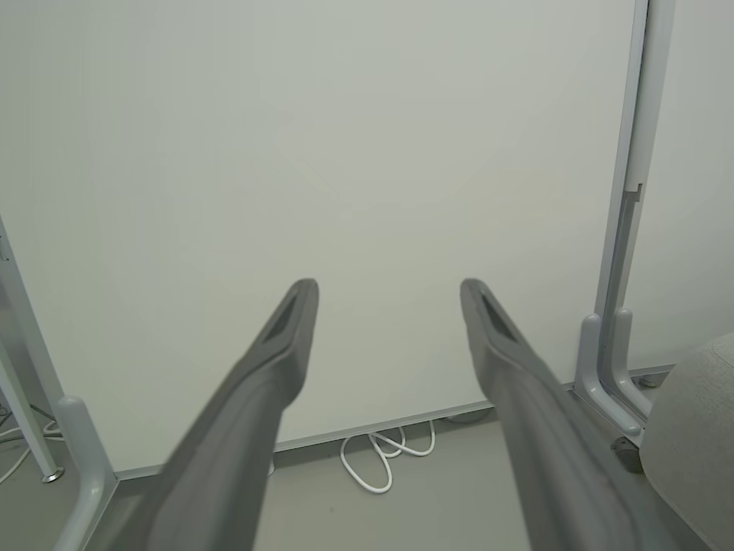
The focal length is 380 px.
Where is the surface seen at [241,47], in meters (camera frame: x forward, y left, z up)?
(0.489, 0.163, 0.300)

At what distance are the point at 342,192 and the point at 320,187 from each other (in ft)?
0.108

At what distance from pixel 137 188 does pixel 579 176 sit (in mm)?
697

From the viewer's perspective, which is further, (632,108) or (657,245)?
(657,245)

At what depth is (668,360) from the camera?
0.802 meters

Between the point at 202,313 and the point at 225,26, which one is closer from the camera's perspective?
the point at 225,26

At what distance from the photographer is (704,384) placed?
423 millimetres

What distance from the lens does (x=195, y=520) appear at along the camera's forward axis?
54mm

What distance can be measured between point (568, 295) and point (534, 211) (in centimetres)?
19.7

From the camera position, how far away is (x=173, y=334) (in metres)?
0.612

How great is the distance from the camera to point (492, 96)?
550mm

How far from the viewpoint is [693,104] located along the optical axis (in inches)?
23.22

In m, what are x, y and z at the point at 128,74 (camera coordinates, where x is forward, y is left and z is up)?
(0.484, 0.305, 0.257)

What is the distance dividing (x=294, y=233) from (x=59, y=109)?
0.334 m

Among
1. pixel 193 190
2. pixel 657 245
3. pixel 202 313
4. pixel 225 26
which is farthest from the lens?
pixel 657 245

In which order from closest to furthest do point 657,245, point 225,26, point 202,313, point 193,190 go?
1. point 225,26
2. point 193,190
3. point 202,313
4. point 657,245

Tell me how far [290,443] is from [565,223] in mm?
650

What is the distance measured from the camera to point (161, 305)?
594 mm

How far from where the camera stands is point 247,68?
498 millimetres

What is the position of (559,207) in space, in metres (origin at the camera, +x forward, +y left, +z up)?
(0.629, -0.343, 0.122)

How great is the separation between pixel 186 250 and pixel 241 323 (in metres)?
0.140

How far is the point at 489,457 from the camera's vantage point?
720mm
